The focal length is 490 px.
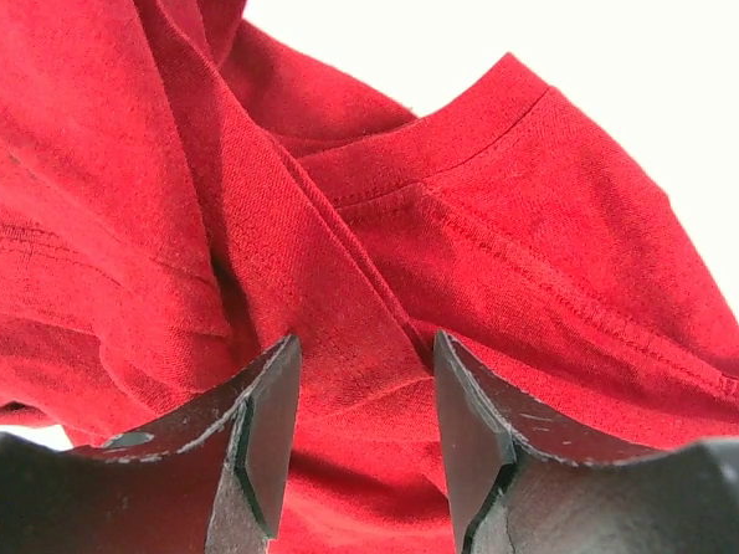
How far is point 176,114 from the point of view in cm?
13.1

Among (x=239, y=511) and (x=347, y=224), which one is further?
(x=347, y=224)

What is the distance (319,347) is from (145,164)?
70mm

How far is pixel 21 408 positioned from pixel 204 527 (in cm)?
15.7

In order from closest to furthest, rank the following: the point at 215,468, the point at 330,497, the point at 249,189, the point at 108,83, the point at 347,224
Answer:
the point at 215,468, the point at 108,83, the point at 249,189, the point at 347,224, the point at 330,497

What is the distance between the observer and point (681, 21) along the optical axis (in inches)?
6.28

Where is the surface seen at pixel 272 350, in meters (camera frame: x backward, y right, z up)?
(-0.129, -0.026, -0.020)

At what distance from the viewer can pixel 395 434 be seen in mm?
171

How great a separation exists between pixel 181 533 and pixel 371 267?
10.1 centimetres

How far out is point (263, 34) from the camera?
170 millimetres

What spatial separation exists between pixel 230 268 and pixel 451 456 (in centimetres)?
8.1

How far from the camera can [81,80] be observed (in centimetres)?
11.2

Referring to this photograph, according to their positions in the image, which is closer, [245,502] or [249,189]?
[245,502]

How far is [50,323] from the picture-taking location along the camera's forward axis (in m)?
0.15

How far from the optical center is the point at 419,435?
171 mm

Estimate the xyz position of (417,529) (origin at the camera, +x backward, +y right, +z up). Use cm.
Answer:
(-20.6, 2.1, -10.9)

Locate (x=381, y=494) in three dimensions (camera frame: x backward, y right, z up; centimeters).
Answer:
(-20.9, 0.5, -9.5)

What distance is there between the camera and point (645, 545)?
4.1cm

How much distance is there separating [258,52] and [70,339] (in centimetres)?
11.5

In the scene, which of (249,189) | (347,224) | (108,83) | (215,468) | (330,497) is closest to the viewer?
(215,468)

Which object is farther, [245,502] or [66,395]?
[66,395]

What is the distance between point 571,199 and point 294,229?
0.315 ft

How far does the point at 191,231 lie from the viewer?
0.13 meters
